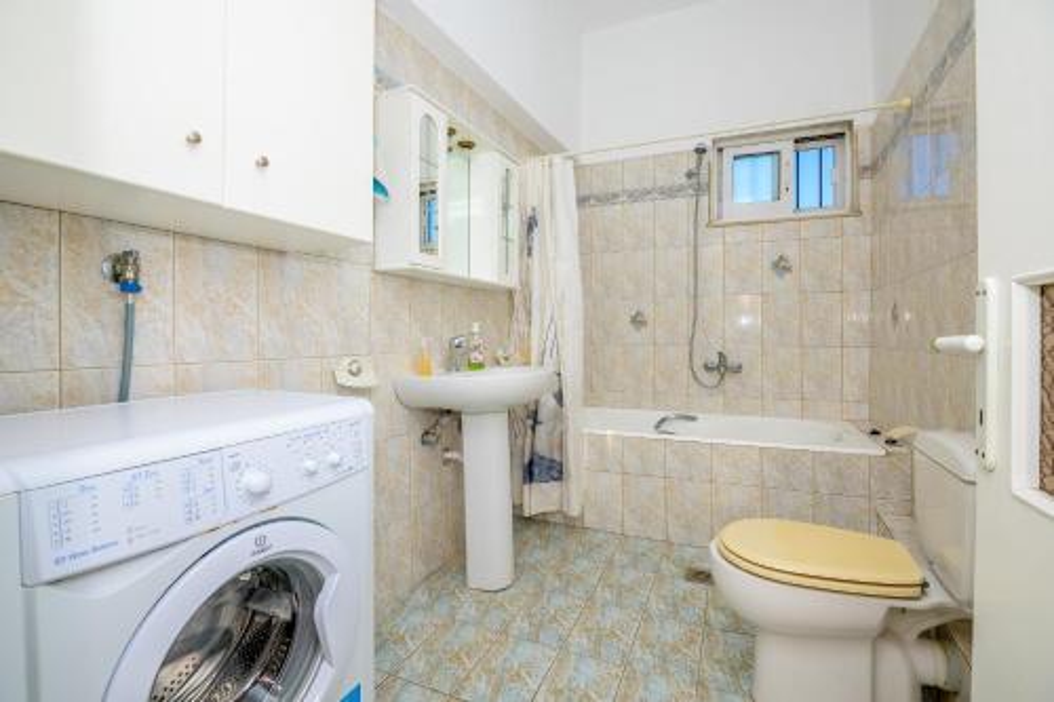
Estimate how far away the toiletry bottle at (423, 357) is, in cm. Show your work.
Endpoints: (423, 337), (423, 376)
Real span ~ 14.6 cm
Span in the image = 376 - 337 = 39 px
Focal length ~ 500 px
Distance from the camera = focal length * real span / span in the image = 500 * 14.6 / 39 = 187.2 cm
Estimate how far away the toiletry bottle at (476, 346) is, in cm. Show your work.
Endpoints: (476, 322), (476, 370)
Real span ~ 20.5 cm
Span in the image = 370 - 322 = 48 px
Distance from the camera = focal length * real span / span in the image = 500 * 20.5 / 48 = 213.5 cm
